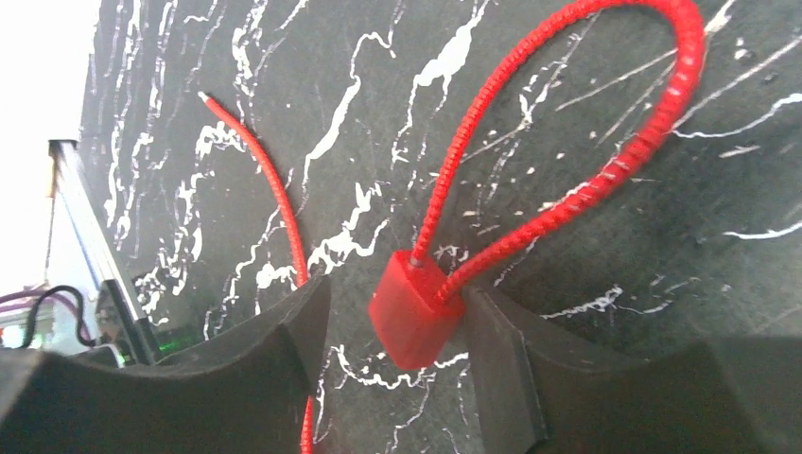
For the red block at (416, 322), the width is 1.3 in.
The z-distance from the camera to the red block at (416, 322) is 5.5 in.
